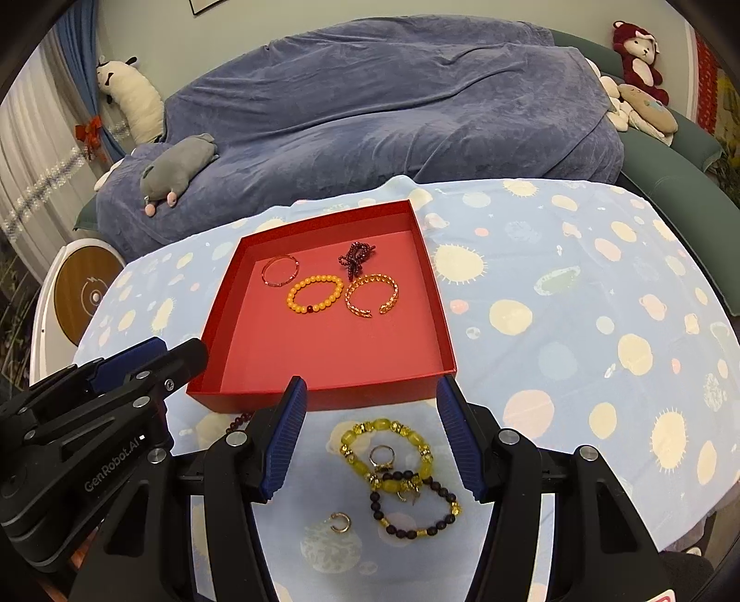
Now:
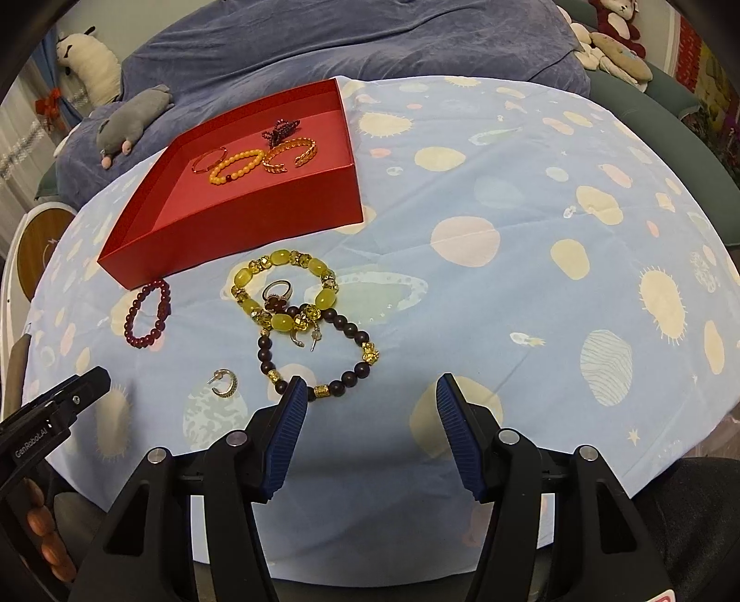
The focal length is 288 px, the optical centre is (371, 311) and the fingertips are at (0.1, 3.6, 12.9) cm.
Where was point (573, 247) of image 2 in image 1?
[607, 410]
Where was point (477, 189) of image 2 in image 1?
[542, 358]
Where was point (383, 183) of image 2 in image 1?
[464, 348]
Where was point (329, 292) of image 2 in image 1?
[427, 465]
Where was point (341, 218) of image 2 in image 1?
[432, 392]
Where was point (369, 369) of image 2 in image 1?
[455, 518]
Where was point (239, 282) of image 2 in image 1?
[346, 442]
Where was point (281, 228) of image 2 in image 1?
[380, 398]
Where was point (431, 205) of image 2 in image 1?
[505, 378]
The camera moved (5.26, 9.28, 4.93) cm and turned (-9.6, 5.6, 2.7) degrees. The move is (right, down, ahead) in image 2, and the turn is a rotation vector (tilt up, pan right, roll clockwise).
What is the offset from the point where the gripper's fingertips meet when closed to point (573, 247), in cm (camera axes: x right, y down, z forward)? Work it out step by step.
Match in image 1: (607, 410)
Lens distortion: too large to triangulate
Depth ≈ 16.8 cm
Right of the camera ≈ 14.7 cm
Down from the camera ≈ -4.6 cm
Offset = (right, down, depth) - fingertips = (14.7, -4.6, 16.8) - (0.1, 3.6, 12.9) = (14.6, -8.2, 3.9) cm
Between the fingers? no
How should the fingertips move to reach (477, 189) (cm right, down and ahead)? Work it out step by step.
Match in image 1: (542, 358)
Lens distortion: too large to triangulate
Depth ≈ 20.3 cm
Right of the camera ≈ 8.5 cm
Down from the camera ≈ -9.7 cm
Offset = (right, down, depth) - fingertips = (8.5, -9.7, 20.3) - (0.1, 3.6, 12.9) = (8.4, -13.3, 7.4) cm
Between the fingers? no
